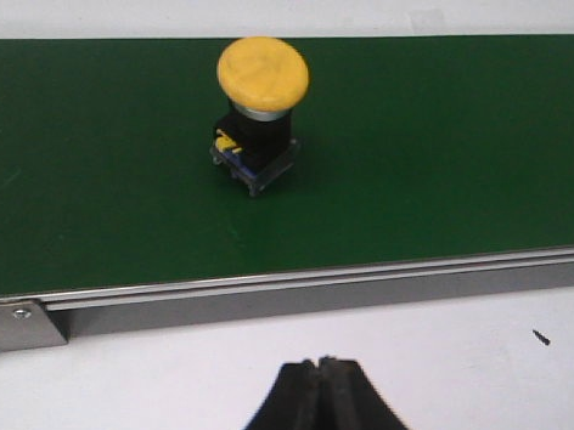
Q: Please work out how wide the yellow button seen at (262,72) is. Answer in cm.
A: 3.7 centimeters
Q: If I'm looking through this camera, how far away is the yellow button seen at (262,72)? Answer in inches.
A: 9.7 inches
